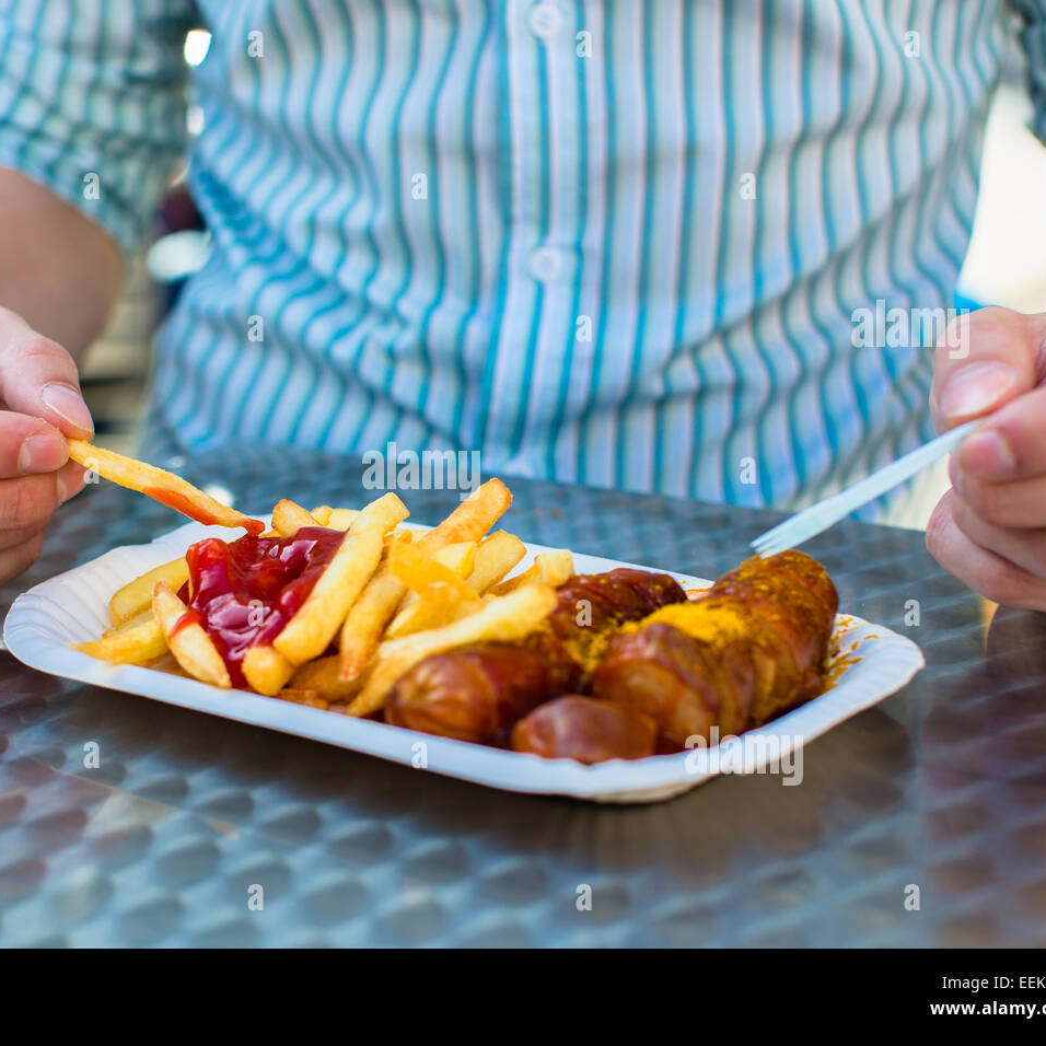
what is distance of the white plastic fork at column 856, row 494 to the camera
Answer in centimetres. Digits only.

44.8

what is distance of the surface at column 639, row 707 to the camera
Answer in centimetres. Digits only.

39.9

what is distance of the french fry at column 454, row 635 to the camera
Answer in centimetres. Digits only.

41.4

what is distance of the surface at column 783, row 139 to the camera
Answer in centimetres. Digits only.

64.0

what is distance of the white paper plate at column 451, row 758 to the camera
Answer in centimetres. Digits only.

39.1

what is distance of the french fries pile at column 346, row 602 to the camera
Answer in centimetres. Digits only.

44.4

